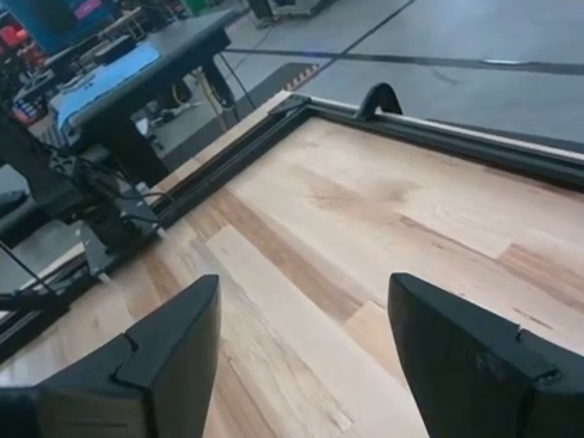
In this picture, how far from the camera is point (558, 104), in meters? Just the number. 1.925
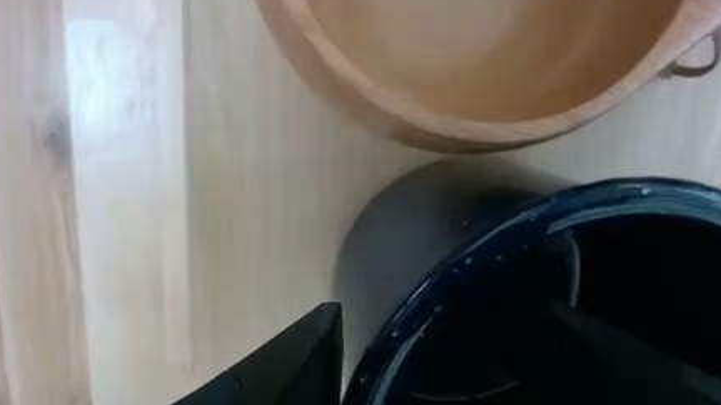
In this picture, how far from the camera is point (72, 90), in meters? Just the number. 0.289
